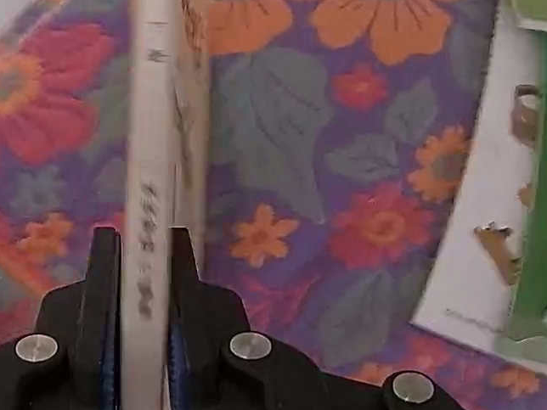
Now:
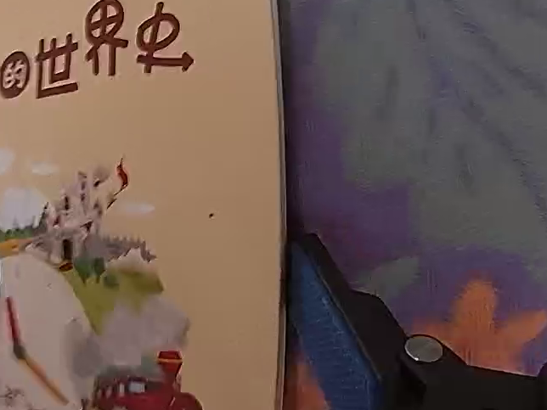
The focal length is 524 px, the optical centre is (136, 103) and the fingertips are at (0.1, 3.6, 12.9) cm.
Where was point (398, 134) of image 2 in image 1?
[234, 142]
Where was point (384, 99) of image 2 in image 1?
[231, 127]
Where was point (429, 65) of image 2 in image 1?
[253, 117]
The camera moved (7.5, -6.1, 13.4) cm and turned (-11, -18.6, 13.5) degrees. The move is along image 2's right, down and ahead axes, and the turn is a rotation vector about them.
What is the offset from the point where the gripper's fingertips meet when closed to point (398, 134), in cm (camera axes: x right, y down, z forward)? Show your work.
In image 1: (234, 142)
Lens distortion: large, but it mostly cancels out here
With the camera's turn undone = (234, 142) rotated by (11, 18.6, -13.5) degrees = (424, -10)
Disparity in y = -10 - 134 = -144 px
Pixels from centre = -10 - 103 = -113 px
Depth = (focal length * move down - pixels from centre * move ahead) / disparity = (524 * (-6.1) - (-113) * 13.4) / (-144) = (-3196.4 - (-1514.2)) / (-144) = -1682.2 / (-144) = 11.7 cm
Right of the camera ~ 6.4 cm
Down from the camera ~ 0.8 cm
From the fingertips = (right, down, depth) - fingertips = (6.4, 0.8, 11.7) - (0.1, 3.6, 12.9) = (6.3, -2.8, -1.2) cm
Is that point where the fingertips would close? no
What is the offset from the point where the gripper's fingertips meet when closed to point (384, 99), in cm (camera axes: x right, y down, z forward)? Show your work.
In image 1: (231, 127)
Lens distortion: large, but it mostly cancels out here
With the camera's turn undone = (231, 127) rotated by (11, 18.6, -13.5) degrees = (418, -26)
Disparity in y = -26 - 99 = -125 px
Pixels from centre = -26 - 103 = -129 px
Depth = (focal length * move down - pixels from centre * move ahead) / disparity = (524 * (-6.1) - (-129) * 13.4) / (-125) = (-3196.4 - (-1728.6)) / (-125) = -1467.8 / (-125) = 11.7 cm
Right of the camera ~ 6.0 cm
Down from the camera ~ -0.1 cm
From the fingertips = (right, down, depth) - fingertips = (6.0, -0.1, 11.7) - (0.1, 3.6, 12.9) = (5.9, -3.7, -1.2) cm
Is that point where the fingertips would close? no
